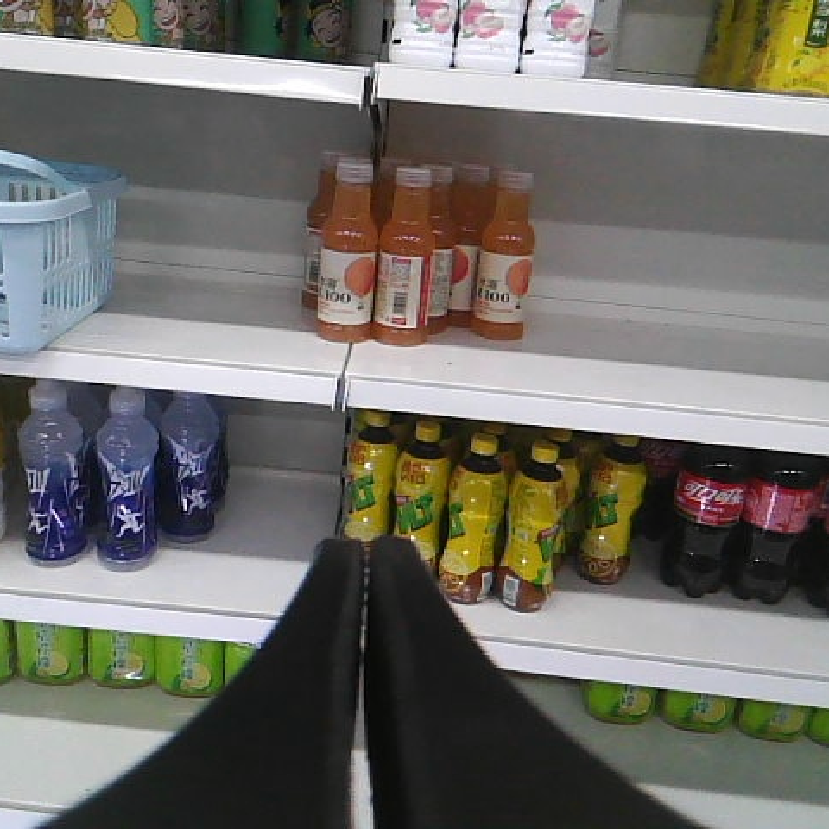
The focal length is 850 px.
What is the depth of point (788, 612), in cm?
107.2
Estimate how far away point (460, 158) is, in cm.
114.2
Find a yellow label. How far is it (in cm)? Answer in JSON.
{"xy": [422, 479], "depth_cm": 100.5}
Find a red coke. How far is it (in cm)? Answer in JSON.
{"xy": [708, 496], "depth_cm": 103.6}
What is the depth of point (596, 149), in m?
1.12
